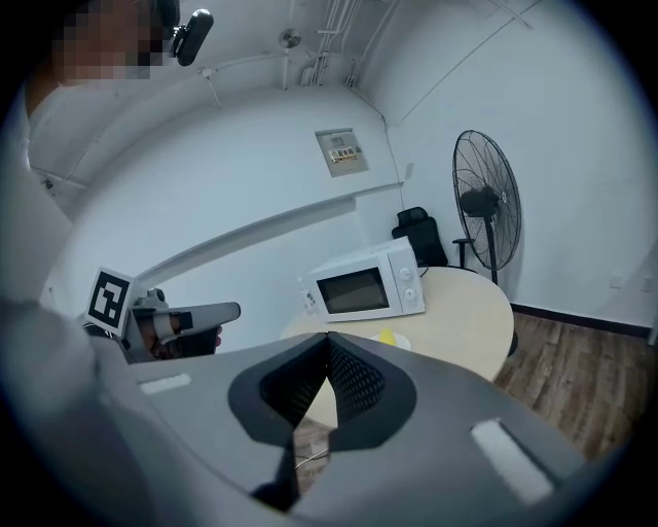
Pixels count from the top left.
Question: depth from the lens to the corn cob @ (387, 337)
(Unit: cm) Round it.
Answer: about 42 centimeters

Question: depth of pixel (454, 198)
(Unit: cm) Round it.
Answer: about 115 centimeters

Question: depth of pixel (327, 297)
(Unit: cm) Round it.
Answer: about 65 centimeters

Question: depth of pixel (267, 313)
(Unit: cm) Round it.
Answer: about 142 centimeters

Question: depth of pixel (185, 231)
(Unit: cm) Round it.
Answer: about 109 centimeters

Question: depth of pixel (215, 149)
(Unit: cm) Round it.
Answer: about 112 centimeters

